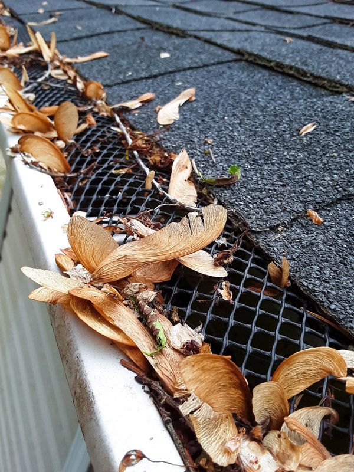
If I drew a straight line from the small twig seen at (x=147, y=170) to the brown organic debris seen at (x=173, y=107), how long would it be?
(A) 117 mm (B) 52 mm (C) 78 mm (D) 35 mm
(C)
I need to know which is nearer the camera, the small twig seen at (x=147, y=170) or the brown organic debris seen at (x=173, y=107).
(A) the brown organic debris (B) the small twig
(B)
